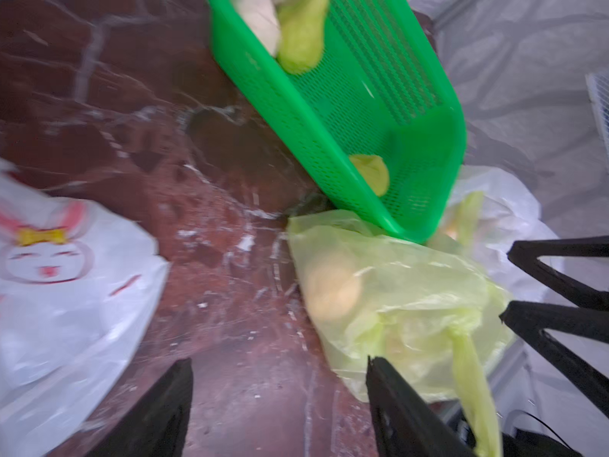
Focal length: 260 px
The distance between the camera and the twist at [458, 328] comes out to 11.2 inches.
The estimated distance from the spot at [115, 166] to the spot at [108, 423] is 8.4 inches.
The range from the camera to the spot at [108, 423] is 8.0 inches.
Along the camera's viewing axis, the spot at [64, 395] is 6.7 inches out.
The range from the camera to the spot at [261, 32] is 10.5 inches.
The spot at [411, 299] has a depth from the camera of 10.6 inches.
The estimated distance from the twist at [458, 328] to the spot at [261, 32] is 14.1 inches.
